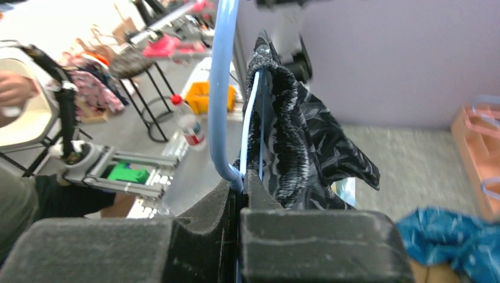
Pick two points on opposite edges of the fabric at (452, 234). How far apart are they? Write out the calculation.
Physical size ~ 11.5 cm
Edge pixels: (445, 262), (459, 214)
Size in pixels = sqrt((459 - 445)**2 + (262 - 214)**2) = 50 px
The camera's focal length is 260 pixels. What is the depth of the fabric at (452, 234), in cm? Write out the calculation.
Depth = focal length * physical size / size in pixels = 260 * 11.5 / 50 = 59.8 cm
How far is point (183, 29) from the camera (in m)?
0.92
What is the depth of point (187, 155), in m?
0.91
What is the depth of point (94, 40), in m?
2.47
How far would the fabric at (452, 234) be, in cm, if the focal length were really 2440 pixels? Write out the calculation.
Depth = focal length * physical size / size in pixels = 2440 * 11.5 / 50 = 561.2 cm
